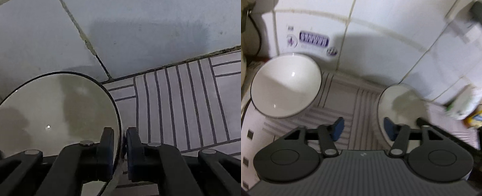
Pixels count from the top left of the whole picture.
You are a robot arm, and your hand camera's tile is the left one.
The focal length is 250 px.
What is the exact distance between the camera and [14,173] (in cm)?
7.5

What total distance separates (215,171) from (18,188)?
0.205 ft

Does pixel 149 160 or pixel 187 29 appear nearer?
pixel 149 160

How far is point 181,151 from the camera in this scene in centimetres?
18.0

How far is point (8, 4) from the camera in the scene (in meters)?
0.196

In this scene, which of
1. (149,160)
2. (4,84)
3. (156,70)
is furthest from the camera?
(4,84)

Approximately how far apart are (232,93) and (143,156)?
4.87 inches

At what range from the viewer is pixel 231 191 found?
2.49 inches

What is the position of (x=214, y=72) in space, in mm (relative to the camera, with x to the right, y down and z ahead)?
(82, -22, 210)

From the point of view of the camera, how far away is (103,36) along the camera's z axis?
22.3 cm

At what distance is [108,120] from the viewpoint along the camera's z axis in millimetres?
170

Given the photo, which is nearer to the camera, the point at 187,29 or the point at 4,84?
the point at 187,29

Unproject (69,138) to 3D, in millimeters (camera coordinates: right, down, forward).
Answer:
(-40, 33, 194)

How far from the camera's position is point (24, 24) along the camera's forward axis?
0.213 metres

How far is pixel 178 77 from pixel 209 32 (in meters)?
0.051

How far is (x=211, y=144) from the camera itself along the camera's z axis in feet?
0.569

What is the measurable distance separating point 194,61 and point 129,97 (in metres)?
0.070
